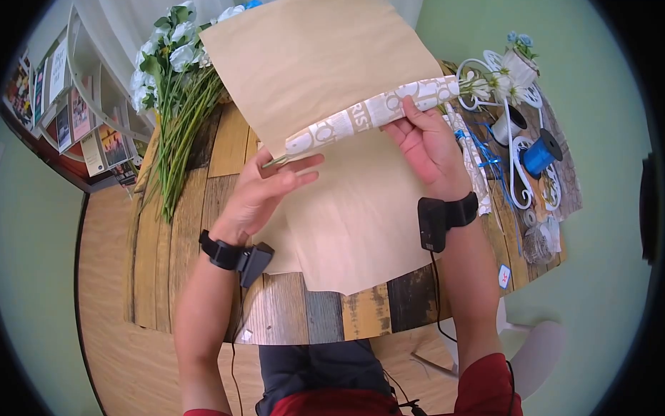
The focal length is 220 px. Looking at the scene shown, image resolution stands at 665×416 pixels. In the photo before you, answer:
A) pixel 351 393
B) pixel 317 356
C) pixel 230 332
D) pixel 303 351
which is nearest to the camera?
pixel 230 332

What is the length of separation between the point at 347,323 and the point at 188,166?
46.0cm

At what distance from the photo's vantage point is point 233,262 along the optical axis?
0.274 metres

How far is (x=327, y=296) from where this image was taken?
0.337 meters

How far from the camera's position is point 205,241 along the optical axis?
10.16 inches

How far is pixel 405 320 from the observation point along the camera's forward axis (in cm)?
32.3

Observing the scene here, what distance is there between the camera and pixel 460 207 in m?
0.236

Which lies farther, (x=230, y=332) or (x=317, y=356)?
(x=317, y=356)

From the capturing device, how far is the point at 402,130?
283mm

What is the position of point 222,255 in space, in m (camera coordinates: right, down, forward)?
(-0.143, 0.062, 0.257)

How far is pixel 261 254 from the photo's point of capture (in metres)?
0.285

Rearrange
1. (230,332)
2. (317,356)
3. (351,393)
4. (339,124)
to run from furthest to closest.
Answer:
(317,356), (351,393), (230,332), (339,124)

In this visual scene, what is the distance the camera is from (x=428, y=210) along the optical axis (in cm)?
22.6

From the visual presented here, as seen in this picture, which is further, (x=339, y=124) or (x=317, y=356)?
(x=317, y=356)

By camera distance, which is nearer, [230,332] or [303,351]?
[230,332]

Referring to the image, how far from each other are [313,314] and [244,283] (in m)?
0.121

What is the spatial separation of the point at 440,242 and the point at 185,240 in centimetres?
43.5

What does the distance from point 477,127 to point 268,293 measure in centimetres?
66.2

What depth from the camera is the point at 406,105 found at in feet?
0.808

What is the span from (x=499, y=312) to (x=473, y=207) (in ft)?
2.242

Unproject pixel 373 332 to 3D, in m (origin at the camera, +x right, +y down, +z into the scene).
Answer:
(0.070, 0.203, 0.314)

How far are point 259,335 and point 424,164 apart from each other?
1.177ft

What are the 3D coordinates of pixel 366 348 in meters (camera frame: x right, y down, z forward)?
(0.085, 0.333, 0.441)
